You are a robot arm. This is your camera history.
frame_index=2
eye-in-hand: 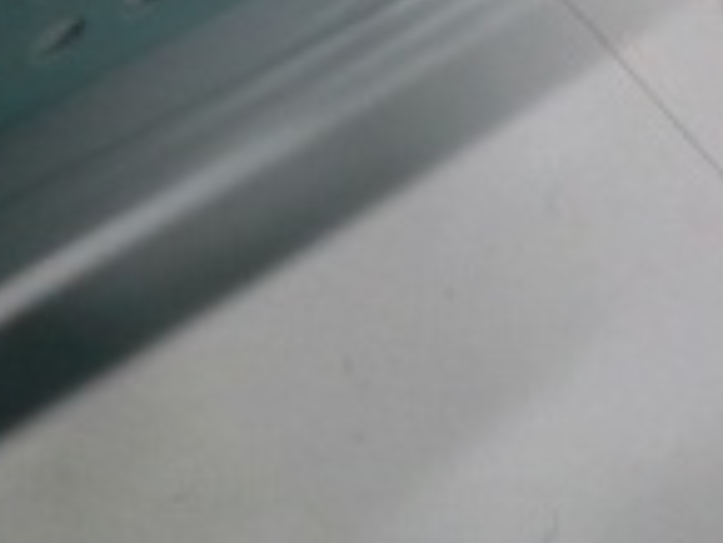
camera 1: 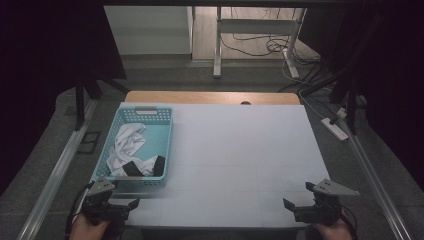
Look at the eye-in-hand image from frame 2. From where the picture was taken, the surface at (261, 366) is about 15.3 cm away.
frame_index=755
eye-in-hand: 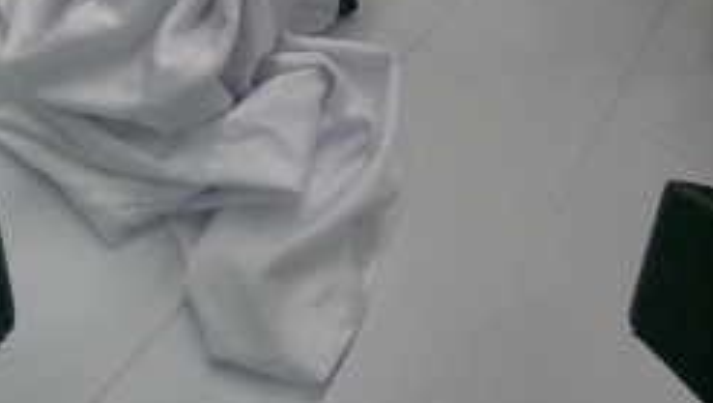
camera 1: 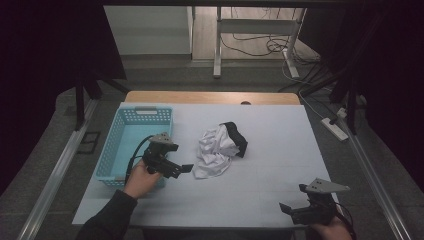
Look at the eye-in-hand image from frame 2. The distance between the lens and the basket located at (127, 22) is 15.0 cm.
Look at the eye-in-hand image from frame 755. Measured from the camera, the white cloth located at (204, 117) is 18.6 cm away.
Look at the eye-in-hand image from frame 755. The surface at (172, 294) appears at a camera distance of 19.7 cm.
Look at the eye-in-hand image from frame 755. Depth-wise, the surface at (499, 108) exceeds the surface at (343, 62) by 8.2 cm.
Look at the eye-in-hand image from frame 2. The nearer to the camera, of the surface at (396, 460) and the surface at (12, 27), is the surface at (12, 27).
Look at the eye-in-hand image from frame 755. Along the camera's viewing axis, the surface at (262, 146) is 19.2 cm out.
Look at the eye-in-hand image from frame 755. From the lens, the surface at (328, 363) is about 19.0 cm away.
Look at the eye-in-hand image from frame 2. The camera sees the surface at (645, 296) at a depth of 17.1 cm.
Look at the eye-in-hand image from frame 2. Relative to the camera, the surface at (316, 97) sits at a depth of 17.1 cm.
